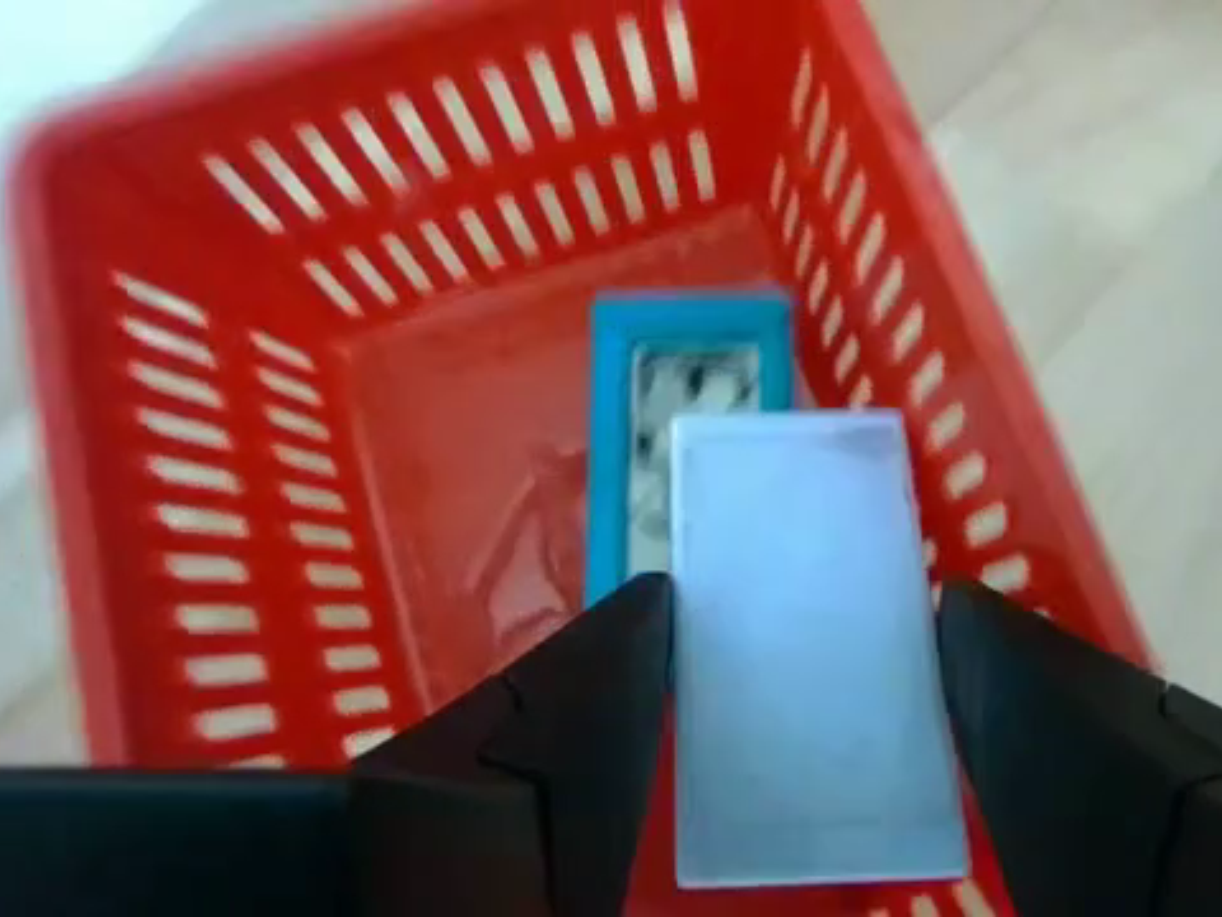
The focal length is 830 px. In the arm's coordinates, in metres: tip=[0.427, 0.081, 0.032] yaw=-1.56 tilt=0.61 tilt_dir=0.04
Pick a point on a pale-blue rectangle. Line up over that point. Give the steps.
Pale-blue rectangle: at (795, 546)
Spot straight below the gripper: (801, 610)
Gap right in the picture ≈ -0.001 m
Gap up in the picture ≈ 0.008 m
Picture right, in the arm's axes = (cos(yaw), sin(yaw)) = (cos(-1.56), sin(-1.56)) = (0.011, -1.000)
Picture up, in the arm's axes = (-sin(yaw), cos(yaw)) = (1.000, 0.011)
Move = gap right · picture right + gap up · picture up = -0.001 · (0.011, -1.000) + 0.008 · (1.000, 0.011) = (0.008, 0.001) m
Target = tip + move = (0.427, 0.081) + (0.008, 0.001) = (0.435, 0.082) m
Length of the move = √(0.008² + 0.001²) = 0.008 m
Lined up before the move (within 0.02 m)? 0.008 < 0.02, so yes
